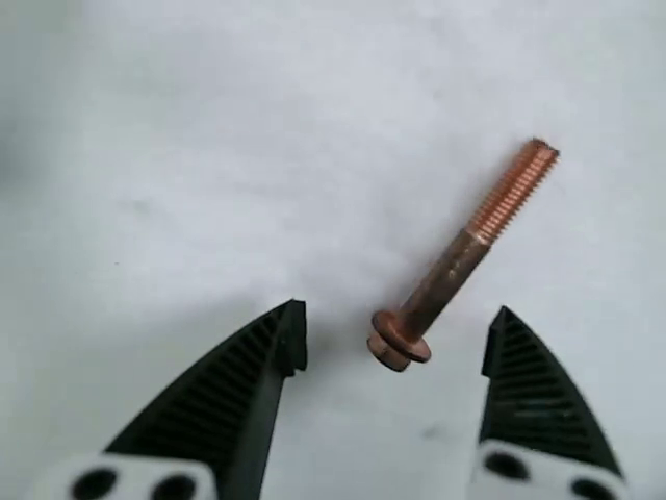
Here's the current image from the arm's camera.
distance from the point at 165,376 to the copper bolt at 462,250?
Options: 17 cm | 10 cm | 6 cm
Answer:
10 cm
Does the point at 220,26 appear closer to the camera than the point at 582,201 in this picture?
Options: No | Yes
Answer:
Yes
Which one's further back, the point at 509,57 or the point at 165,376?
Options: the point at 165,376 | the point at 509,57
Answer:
the point at 165,376
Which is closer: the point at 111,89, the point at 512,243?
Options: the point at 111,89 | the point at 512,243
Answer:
the point at 111,89
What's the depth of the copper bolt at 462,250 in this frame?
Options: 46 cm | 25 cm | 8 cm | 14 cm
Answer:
14 cm
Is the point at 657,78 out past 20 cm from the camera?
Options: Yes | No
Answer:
No
